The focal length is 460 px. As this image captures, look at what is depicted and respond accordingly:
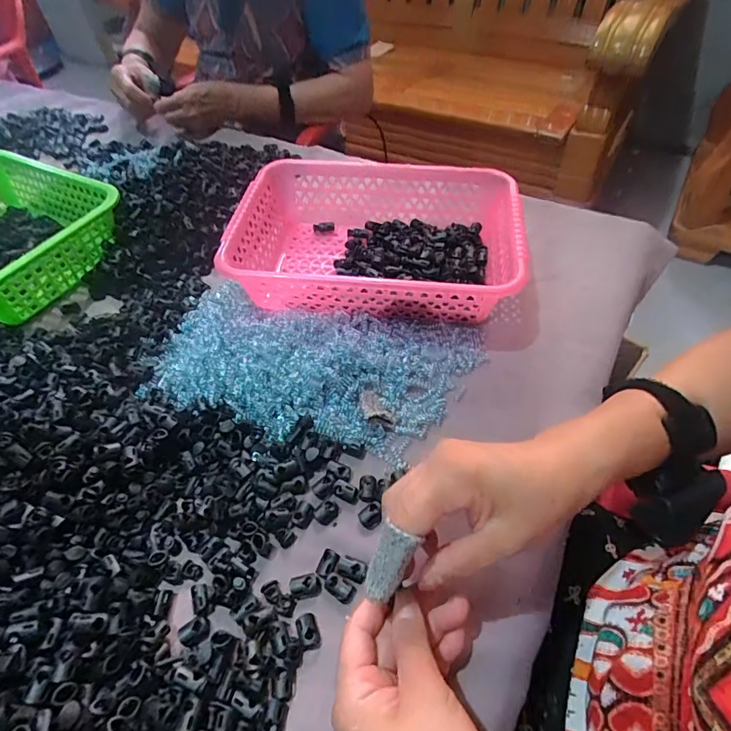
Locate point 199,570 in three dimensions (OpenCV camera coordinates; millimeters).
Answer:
(-126, 157, 352)

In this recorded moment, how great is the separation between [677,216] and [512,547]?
1.359 m

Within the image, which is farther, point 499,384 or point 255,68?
point 255,68

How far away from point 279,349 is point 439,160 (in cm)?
124.7

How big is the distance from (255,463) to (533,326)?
315 millimetres

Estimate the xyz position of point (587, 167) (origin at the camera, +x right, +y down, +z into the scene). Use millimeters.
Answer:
(578, -515, 1202)

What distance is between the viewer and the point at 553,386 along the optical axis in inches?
17.38

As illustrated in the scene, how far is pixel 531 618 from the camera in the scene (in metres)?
0.318

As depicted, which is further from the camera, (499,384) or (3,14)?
(3,14)

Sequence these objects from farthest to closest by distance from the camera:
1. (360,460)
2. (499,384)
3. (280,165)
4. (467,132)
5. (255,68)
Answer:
(467,132)
(255,68)
(280,165)
(499,384)
(360,460)

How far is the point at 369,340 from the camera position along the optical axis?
1.544 ft

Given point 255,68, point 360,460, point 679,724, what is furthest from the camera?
point 255,68

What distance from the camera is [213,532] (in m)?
0.362

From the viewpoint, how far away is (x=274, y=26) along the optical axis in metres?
0.892

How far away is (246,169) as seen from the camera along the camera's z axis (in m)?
0.695

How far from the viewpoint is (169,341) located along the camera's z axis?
48.8cm

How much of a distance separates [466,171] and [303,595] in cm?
48.5

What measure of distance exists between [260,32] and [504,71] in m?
1.002

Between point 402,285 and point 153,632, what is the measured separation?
336 mm

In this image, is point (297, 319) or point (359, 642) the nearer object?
point (359, 642)

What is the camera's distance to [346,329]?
48.0 centimetres

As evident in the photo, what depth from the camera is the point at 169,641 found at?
32.2 centimetres

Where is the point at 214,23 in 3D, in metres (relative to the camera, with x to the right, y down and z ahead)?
(-0.305, -0.689, 0.931)
